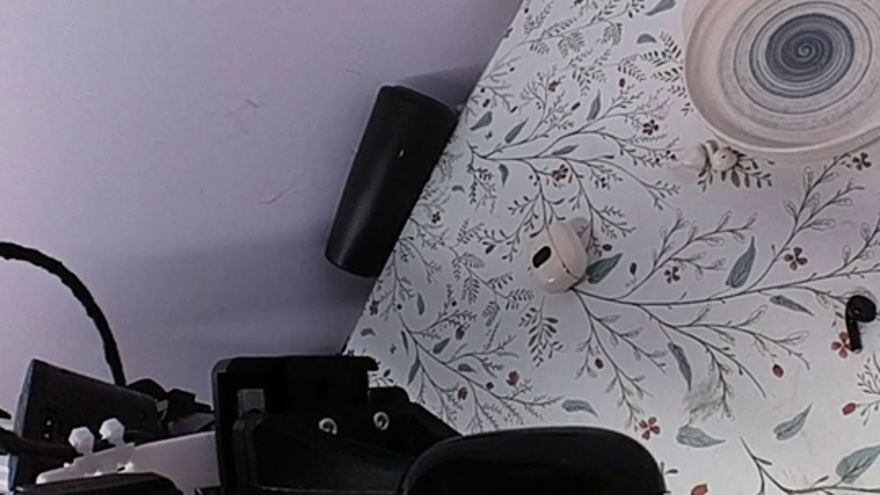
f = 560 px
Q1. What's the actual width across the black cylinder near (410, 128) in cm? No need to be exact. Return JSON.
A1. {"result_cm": 8}

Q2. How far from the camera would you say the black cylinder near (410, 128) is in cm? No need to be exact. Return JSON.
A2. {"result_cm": 58}

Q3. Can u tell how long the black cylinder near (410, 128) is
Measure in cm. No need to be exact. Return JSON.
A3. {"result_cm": 21}

